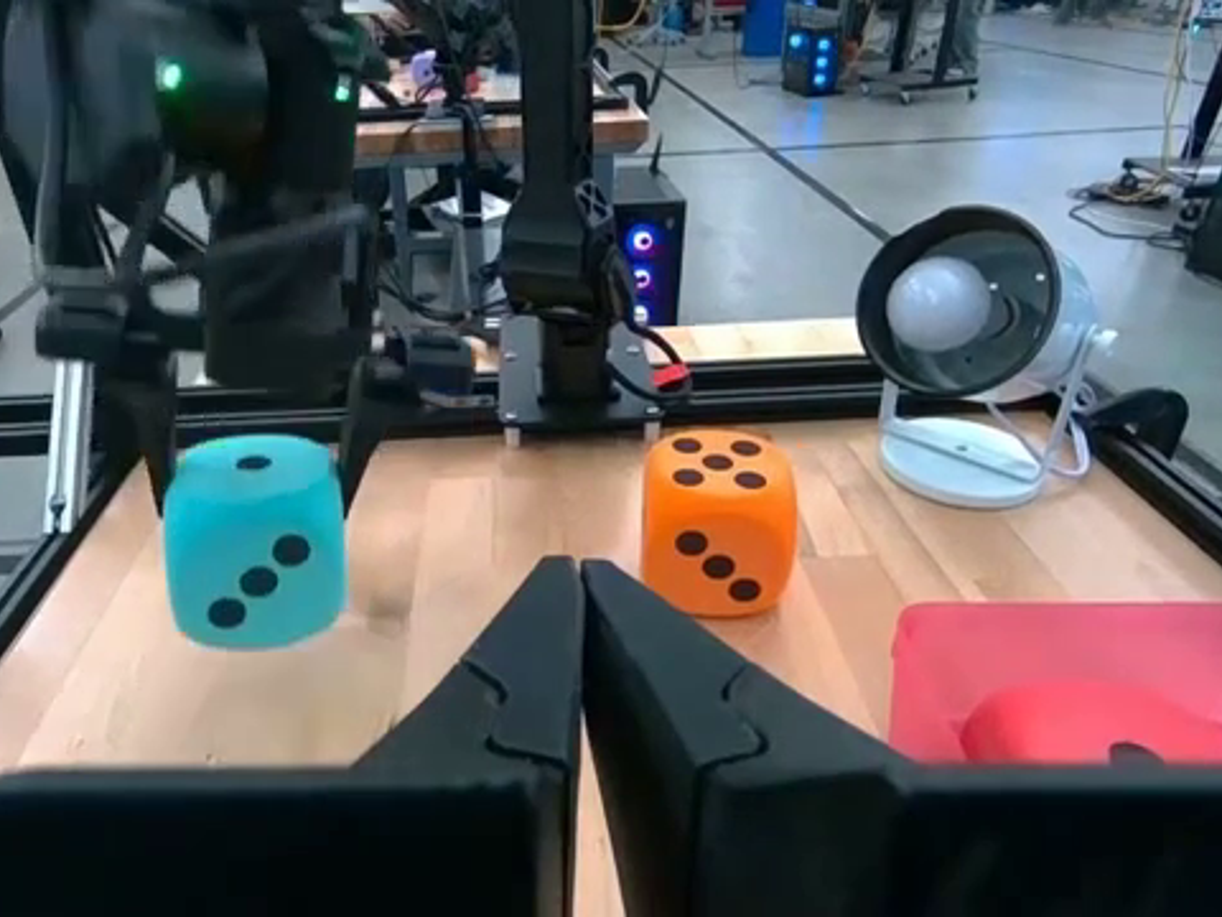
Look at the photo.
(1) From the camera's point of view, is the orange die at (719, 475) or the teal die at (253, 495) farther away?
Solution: The orange die.
